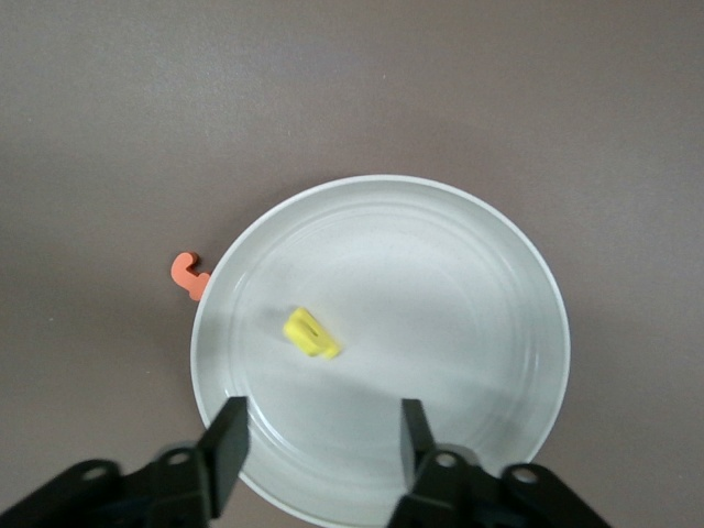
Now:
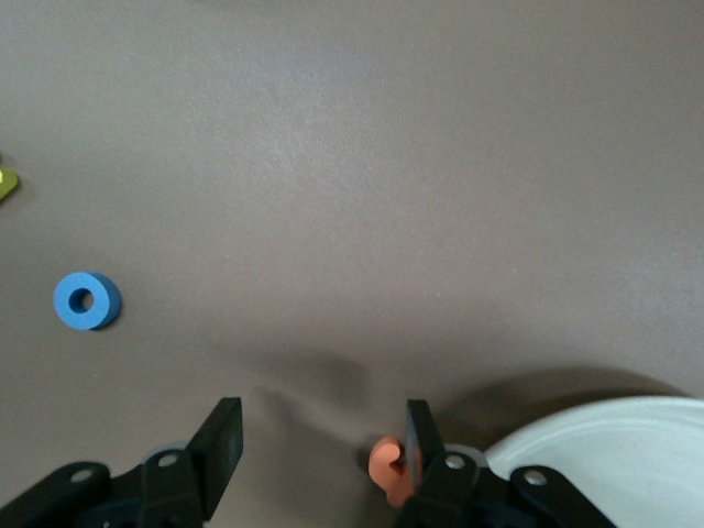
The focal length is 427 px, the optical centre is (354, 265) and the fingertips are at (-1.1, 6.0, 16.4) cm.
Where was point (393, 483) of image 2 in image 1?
[191, 282]
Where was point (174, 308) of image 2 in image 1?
out of view
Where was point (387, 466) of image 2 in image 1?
[185, 271]
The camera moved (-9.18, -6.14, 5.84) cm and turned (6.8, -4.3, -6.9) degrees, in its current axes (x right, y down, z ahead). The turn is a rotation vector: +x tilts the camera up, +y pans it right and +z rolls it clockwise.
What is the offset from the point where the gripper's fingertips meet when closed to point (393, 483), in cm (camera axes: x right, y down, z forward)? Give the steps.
Same point in image 1: (191, 282)
Lens distortion: small
With the camera's turn undone = (191, 282) rotated by (-6.8, 4.3, 6.9) degrees = (222, 314)
Disparity in x = 222 - 393 = -171 px
Pixels from centre = 222 - 354 = -132 px
Depth = (focal length * move right - pixels from centre * move ahead) / disparity = (427 * (-9.18) - (-132) * 5.84) / (-171) = (-3919.86 - (-770.88)) / (-171) = -3148.98 / (-171) = 18.4 cm
Right of the camera = (x - centre x) * depth / focal length = (393 - 354) * 18.4 / 427 = 1.7 cm
Down from the camera = (y - centre y) * depth / focal length = (483 - 265) * 18.4 / 427 = 9.4 cm
From the fingertips = (right, down, depth) - fingertips = (1.7, 9.4, 18.4) - (-1.1, 6.0, 16.4) = (2.8, 3.4, 2.0) cm
If I closed now, would that point be between the fingertips? no
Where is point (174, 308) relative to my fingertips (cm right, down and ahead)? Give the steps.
Same point in image 1: out of view, so can't triangulate
Estimated depth ~ 18.7 cm
Right of the camera = (x - centre x) * depth / focal length = (174 - 354) * 18.7 / 427 = -7.9 cm
Down from the camera = (y - centre y) * depth / focal length = (308 - 265) * 18.7 / 427 = 1.9 cm
From the fingertips = (right, down, depth) - fingertips = (-7.9, 1.9, 18.7) - (-1.1, 6.0, 16.4) = (-6.8, -4.1, 2.3) cm
If I closed now, would that point be between the fingertips? no
